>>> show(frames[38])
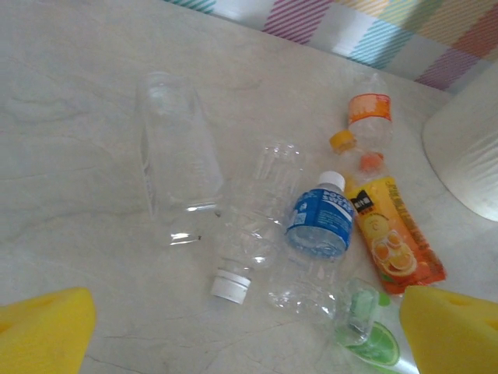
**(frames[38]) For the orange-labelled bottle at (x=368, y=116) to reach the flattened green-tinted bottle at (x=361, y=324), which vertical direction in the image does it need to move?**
down

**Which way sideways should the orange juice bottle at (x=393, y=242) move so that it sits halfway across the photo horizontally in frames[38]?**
left

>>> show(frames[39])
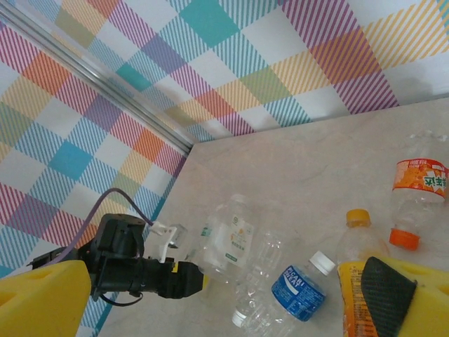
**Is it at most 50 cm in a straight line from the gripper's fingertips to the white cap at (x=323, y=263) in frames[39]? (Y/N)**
Y

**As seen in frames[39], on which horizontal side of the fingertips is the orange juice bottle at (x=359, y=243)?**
right

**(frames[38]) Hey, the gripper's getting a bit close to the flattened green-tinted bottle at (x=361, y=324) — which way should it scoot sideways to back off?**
left

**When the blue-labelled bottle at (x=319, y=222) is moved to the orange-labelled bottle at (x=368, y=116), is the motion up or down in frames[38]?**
up

